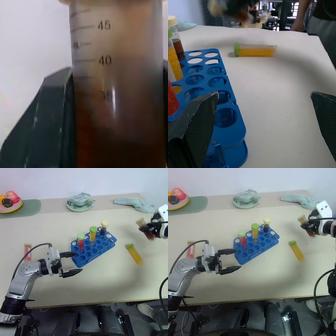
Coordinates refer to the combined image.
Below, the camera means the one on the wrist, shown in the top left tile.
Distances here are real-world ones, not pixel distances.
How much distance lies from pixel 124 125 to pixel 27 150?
0.090ft

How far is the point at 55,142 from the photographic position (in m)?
0.06

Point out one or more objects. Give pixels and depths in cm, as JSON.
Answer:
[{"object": "brown tube", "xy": [116, 92], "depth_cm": 7.9}]

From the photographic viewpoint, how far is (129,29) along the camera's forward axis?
78mm

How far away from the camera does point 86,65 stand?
8.2cm

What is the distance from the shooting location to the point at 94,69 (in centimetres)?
8.1

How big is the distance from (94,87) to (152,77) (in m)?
0.01

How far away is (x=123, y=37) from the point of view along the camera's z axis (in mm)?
78

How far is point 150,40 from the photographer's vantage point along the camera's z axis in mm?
80

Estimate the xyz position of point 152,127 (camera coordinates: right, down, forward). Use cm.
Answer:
(1.8, 1.1, 8.2)

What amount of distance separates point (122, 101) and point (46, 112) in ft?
0.07

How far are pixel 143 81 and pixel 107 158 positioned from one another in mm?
22

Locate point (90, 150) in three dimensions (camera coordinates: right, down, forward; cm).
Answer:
(0.2, 1.8, 8.4)

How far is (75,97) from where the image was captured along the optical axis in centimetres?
8.6

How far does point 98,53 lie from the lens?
8.0cm

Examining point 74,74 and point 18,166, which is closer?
point 18,166
